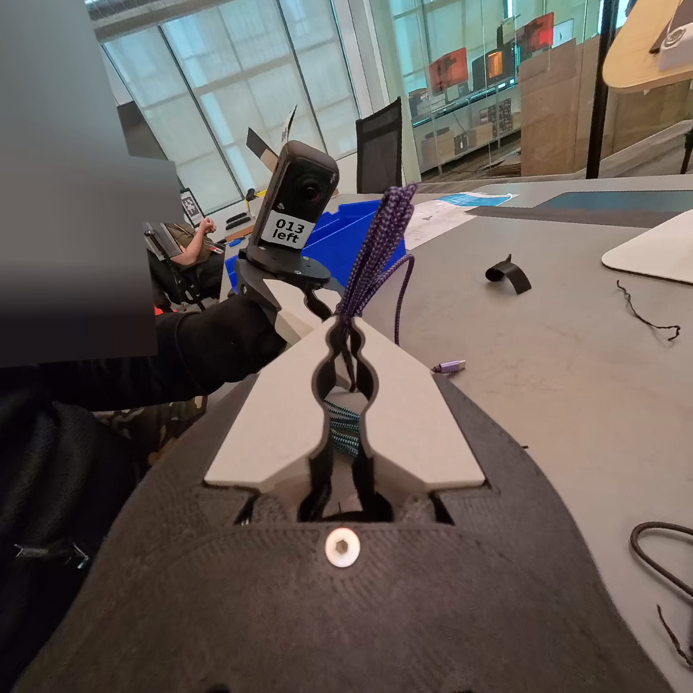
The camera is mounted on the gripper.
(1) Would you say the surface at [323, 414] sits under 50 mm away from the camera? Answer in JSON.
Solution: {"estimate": false}
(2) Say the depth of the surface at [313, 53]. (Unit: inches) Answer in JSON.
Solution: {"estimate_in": 163.6}
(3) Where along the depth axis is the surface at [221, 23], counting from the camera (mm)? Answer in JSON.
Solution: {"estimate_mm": 3720}
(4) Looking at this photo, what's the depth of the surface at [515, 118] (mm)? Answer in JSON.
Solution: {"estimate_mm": 4668}
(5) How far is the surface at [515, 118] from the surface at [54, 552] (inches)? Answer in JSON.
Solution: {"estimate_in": 257.6}
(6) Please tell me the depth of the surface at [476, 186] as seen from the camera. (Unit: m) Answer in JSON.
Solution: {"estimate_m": 3.489}
